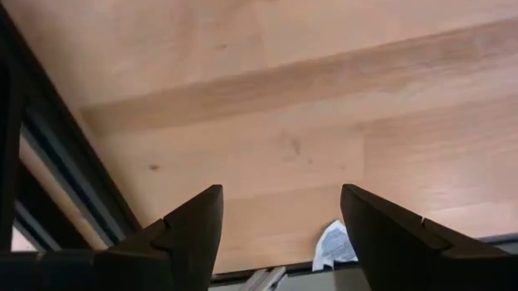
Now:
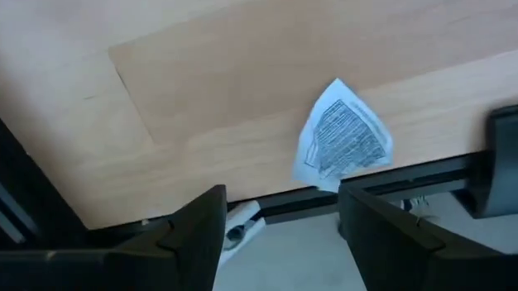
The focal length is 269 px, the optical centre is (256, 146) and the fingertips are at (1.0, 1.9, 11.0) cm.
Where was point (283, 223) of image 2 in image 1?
[298, 277]
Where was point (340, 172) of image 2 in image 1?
[334, 258]
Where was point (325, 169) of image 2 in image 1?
[325, 255]
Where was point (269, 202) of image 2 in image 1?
[291, 267]
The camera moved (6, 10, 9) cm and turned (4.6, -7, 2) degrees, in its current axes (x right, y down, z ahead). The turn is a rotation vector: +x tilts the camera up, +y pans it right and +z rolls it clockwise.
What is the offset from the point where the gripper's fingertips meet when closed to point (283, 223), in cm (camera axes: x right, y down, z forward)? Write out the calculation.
Same point in image 1: (298, 277)
Lens distortion: small
Corrected for the turn = (298, 277) rotated by (-4.6, 7, -2) degrees = (341, 307)
Parallax in y = 307 − 223 = 84 px
Pixels from centre = 307 − 146 = 161 px
Depth = (focal length × move down − pixels from centre × move ahead) / parallax = (269 × 10 − 161 × 9) / 84 = (2690 − 1449) / 84 = 1241 / 84 = 14.8 cm
Right of the camera = (x − centre x) × depth / focal length = (283 − 256) × 14.8 / 269 = 1.5 cm
Down from the camera = (y − centre y) × depth / focal length = (223 − 146) × 14.8 / 269 = 4.2 cm
From the fingertips = (right, down, depth) − fingertips = (1.5, 4.2, 14.8) − (1.0, 1.9, 11.0) = (0.5, 2.3, 3.8) cm
Would the fingertips close on that exact spot? no
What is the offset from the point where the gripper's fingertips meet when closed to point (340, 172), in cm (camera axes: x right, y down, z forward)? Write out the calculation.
Same point in image 1: (334, 258)
Lens distortion: small
Corrected for the turn = (334, 258) rotated by (-4.6, 7, -2) degrees = (380, 287)
Parallax in y = 287 − 172 = 115 px
Pixels from centre = 287 − 146 = 141 px
Depth = (focal length × move down − pixels from centre × move ahead) / parallax = (269 × 10 − 141 × 9) / 115 = (2690 − 1269) / 115 = 1421 / 115 = 12.4 cm
Right of the camera = (x − centre x) × depth / focal length = (340 − 256) × 12.4 / 269 = 3.9 cm
Down from the camera = (y − centre y) × depth / focal length = (172 − 146) × 12.4 / 269 = 1.2 cm
From the fingertips = (right, down, depth) − fingertips = (3.9, 1.2, 12.4) − (1.0, 1.9, 11.0) = (2.9, -0.7, 1.4) cm
Would the fingertips close on that exact spot? no
